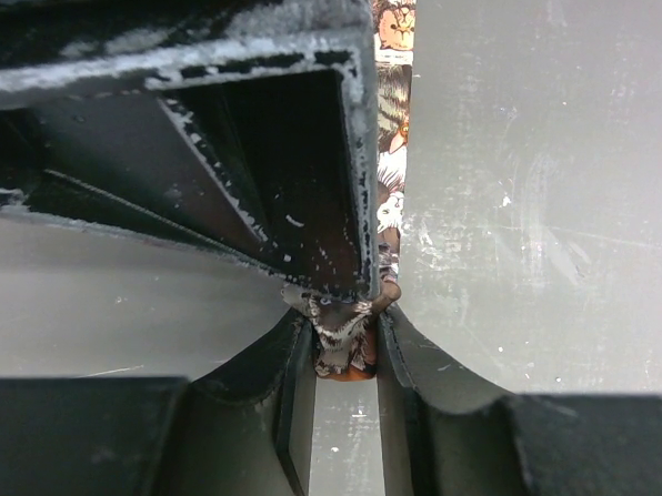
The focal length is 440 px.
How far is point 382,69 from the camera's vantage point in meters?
0.136

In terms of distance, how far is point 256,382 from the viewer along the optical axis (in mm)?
76

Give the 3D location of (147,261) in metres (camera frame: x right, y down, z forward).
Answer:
(-0.063, 0.005, 0.150)

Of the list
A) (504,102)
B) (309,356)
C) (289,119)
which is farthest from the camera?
(504,102)

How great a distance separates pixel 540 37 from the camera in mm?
141

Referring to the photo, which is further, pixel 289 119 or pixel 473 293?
pixel 473 293

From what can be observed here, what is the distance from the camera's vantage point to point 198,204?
8.1cm

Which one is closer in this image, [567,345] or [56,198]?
[56,198]

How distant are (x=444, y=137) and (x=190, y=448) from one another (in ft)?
0.423

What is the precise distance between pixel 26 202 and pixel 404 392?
6.8 centimetres

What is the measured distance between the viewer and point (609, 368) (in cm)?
16.1

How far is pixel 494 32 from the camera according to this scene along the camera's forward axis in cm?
14.1

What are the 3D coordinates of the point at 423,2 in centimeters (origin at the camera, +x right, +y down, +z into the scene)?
(3.0, -8.0, 13.9)

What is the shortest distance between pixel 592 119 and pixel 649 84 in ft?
0.073

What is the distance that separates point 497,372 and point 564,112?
3.78 inches

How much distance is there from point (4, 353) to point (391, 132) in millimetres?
154

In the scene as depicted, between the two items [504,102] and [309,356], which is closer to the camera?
[309,356]

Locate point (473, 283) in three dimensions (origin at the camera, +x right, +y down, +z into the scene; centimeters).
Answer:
(5.1, 1.3, 15.4)

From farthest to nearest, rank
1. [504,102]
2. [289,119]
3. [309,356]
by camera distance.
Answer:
1. [504,102]
2. [309,356]
3. [289,119]

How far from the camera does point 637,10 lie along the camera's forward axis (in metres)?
0.141

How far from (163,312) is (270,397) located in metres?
0.100

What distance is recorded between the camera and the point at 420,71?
0.142m

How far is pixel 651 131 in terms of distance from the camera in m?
0.147
